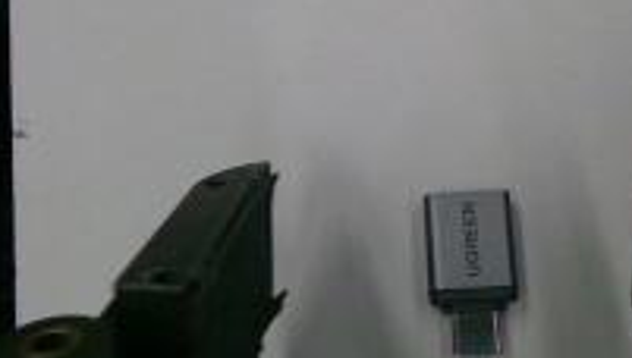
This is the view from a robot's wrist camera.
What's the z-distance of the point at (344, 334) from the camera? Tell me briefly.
Measured from the camera, the point at (344, 334) is 11.7 cm away.

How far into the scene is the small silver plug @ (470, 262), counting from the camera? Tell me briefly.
The z-distance from the camera to the small silver plug @ (470, 262) is 10.9 cm.

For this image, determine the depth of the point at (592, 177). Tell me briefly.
From the lens, the point at (592, 177) is about 11.6 cm away.

